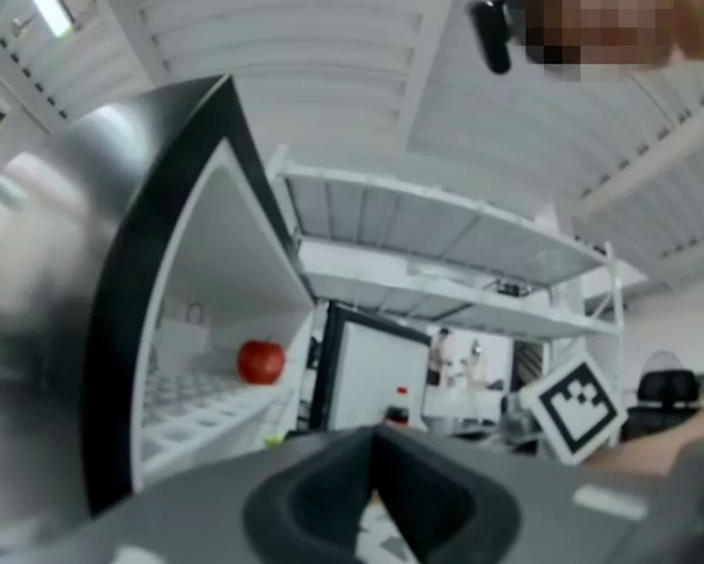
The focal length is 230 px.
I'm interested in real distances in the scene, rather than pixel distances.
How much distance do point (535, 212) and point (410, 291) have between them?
184.7 centimetres

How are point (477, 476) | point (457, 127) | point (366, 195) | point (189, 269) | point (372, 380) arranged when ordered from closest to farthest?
point (477, 476), point (189, 269), point (372, 380), point (366, 195), point (457, 127)

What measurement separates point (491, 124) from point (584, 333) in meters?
1.574

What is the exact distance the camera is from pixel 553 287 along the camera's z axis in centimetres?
140.7

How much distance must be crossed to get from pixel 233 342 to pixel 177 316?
0.117 metres

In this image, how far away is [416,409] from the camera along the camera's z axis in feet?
1.922

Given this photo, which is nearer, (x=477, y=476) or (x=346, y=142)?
(x=477, y=476)

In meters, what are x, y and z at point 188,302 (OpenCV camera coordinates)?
(-0.279, 0.028, 0.350)

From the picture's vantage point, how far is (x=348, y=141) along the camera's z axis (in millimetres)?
1703

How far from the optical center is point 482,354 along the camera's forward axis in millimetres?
3484

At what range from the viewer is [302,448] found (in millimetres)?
71

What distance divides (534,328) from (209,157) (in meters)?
1.468

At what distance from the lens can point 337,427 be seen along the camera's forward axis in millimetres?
406

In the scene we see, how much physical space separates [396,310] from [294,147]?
1494mm

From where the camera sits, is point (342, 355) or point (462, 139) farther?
point (462, 139)

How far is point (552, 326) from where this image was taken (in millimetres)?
921

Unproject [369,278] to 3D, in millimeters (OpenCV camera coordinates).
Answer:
(60, -14, 786)

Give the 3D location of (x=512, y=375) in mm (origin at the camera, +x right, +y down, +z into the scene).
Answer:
(2522, 1425, 2913)

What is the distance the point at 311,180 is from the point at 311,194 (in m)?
0.134

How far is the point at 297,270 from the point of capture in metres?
0.284

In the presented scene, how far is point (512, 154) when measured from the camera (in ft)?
5.141

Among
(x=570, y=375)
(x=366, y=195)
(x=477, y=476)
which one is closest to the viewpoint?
(x=477, y=476)
